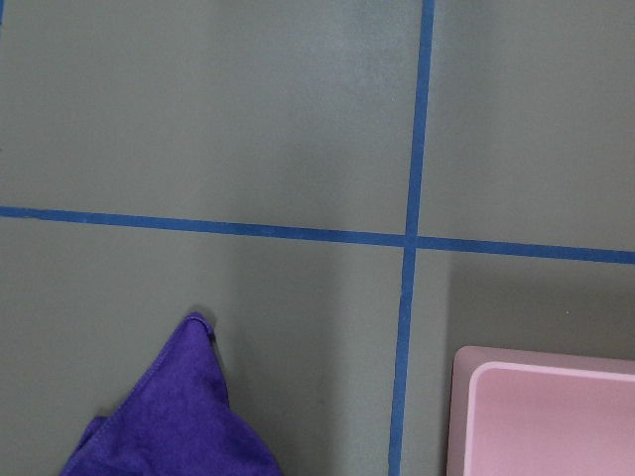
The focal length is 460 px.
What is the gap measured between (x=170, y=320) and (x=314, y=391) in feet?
0.46

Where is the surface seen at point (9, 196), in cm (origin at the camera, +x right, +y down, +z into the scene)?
(-28.9, -3.7, 42.7)

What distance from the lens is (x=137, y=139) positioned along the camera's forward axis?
16.31 inches

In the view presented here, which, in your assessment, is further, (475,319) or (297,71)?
(297,71)

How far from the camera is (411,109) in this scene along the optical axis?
387 mm

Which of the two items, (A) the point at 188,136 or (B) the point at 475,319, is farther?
(A) the point at 188,136

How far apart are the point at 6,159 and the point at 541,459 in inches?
20.97

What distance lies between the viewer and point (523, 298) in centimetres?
36.9

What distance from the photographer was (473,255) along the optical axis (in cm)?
37.5

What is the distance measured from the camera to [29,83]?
1.411 ft

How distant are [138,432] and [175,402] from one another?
4.6 cm

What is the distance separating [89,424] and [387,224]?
31.4cm

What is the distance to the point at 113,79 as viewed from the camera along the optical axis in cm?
42.0

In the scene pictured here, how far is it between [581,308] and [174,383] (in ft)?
1.11

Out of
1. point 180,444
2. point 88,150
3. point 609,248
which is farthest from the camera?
point 88,150

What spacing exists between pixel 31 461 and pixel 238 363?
0.706ft

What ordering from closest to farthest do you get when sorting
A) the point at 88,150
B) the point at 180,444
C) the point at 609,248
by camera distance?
the point at 609,248, the point at 180,444, the point at 88,150

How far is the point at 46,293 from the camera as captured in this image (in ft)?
1.37

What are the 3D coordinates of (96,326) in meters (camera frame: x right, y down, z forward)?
(-0.199, 0.081, 0.412)

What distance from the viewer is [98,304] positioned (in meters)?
0.41

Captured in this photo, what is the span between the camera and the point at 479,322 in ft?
1.22

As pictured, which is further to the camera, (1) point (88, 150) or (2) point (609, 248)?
(1) point (88, 150)

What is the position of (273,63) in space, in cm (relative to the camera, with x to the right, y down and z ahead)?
(-4.0, -15.2, 40.3)
